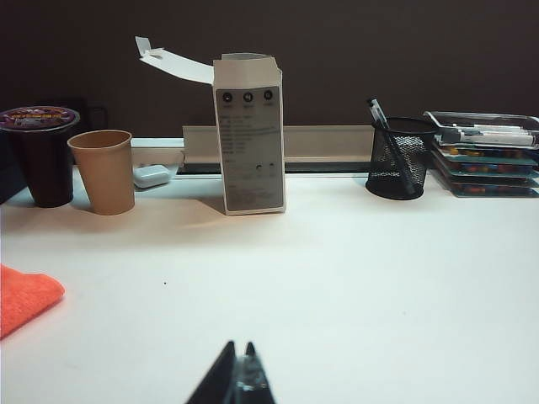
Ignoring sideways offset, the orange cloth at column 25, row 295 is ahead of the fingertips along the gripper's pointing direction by 0.182 meters.
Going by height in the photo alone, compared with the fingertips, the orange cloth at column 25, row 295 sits higher.
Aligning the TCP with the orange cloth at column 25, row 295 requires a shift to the left.
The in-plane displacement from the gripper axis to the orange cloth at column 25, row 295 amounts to 0.207 meters to the left and 0.149 meters down.
